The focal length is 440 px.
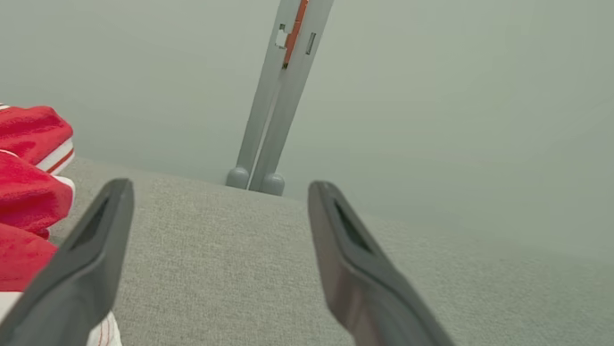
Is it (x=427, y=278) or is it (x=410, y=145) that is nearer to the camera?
(x=427, y=278)

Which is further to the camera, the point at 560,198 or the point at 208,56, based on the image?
the point at 560,198

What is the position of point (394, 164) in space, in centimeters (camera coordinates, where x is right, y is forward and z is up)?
(15.6, 86.6, 1.7)

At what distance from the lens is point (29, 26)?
602 mm

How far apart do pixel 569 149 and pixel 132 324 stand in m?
0.903

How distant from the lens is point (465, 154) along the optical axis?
2.907ft

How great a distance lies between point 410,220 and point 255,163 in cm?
33.9

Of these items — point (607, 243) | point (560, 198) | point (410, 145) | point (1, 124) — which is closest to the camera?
point (1, 124)

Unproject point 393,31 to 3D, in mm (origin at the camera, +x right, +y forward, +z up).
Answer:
(135, 747, 229)

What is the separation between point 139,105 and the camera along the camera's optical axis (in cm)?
70.5

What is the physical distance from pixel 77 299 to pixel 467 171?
902mm

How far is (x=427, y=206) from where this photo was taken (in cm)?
92.7

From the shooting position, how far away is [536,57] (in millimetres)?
821

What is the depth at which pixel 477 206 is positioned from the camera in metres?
0.952

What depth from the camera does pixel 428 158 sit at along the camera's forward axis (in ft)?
2.869

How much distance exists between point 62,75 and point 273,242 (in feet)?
1.657

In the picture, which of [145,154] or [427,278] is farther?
[145,154]

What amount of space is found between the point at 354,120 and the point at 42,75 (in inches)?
21.37

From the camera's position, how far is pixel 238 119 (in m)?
0.760

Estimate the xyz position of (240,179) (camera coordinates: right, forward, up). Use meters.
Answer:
(-0.124, 0.807, -0.011)

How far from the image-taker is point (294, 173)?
83.5 centimetres

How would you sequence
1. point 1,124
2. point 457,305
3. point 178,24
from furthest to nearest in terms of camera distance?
point 178,24 > point 457,305 > point 1,124

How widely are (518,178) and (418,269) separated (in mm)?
593
